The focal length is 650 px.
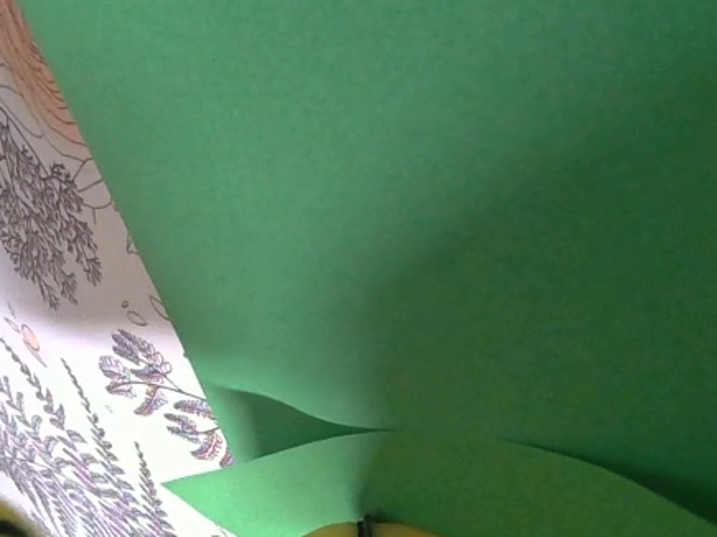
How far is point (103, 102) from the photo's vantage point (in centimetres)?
9.2

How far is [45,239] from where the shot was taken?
0.128 m

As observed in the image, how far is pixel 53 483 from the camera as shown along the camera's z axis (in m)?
0.204

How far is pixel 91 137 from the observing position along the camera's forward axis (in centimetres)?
9.8

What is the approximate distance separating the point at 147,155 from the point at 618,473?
0.071 metres

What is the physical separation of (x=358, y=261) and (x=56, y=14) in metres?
0.057

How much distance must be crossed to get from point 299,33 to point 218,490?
8.5 centimetres

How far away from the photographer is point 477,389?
6.7 centimetres

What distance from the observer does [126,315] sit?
0.385ft

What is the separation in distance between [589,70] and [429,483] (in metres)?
0.051

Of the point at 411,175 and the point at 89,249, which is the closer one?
the point at 411,175

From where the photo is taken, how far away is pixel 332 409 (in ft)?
0.277

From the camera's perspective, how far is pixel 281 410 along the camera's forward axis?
93 mm

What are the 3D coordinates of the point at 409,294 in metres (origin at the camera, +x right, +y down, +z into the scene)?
(0.005, 0.003, 0.068)

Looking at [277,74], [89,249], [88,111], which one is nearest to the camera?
[277,74]

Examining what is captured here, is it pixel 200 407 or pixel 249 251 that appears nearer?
pixel 249 251

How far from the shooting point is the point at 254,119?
2.88 inches

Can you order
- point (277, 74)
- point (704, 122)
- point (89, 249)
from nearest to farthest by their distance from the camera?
1. point (704, 122)
2. point (277, 74)
3. point (89, 249)

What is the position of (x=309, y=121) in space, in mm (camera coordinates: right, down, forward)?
(-5, -15, 68)

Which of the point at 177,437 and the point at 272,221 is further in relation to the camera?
the point at 177,437

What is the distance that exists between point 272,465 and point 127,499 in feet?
0.260

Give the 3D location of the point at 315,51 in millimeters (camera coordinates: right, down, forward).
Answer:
(-4, -21, 64)

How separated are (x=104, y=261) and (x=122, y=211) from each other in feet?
0.052
